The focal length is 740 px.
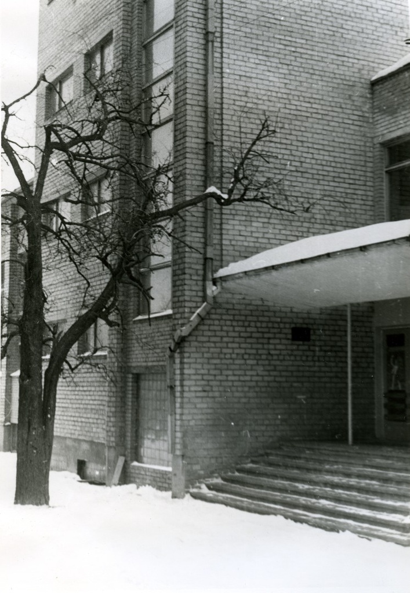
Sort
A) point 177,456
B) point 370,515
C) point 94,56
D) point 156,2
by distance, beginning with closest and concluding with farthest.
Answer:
1. point 370,515
2. point 177,456
3. point 156,2
4. point 94,56

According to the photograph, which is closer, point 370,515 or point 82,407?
point 370,515

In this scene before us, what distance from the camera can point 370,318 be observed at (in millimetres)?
13359

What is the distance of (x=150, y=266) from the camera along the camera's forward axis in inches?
541

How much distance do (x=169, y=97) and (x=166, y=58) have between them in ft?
2.97

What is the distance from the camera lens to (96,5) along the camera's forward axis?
53.4ft

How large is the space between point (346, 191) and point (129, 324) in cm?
476

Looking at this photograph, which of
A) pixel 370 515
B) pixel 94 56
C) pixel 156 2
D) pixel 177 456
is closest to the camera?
pixel 370 515

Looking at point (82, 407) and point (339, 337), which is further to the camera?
point (82, 407)

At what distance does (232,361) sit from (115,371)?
316 cm

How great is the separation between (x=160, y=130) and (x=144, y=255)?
235 cm

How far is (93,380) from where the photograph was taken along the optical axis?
15820mm

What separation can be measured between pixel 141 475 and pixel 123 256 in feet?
15.5

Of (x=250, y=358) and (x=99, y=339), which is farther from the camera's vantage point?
(x=99, y=339)

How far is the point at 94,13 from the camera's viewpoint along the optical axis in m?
16.4

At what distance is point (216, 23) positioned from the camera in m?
12.6

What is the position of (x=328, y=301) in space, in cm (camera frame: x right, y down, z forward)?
(198, 8, 1191)

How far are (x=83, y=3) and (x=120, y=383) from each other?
28.9 ft

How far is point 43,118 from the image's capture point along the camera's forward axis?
19047mm

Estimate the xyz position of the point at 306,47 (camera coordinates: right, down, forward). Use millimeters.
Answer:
(1829, -4488, 13375)

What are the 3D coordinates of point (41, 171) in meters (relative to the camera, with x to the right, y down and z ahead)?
(-2.41, -1.85, 10.95)

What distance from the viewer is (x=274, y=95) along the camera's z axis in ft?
42.6

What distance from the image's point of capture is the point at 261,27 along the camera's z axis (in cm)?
1296
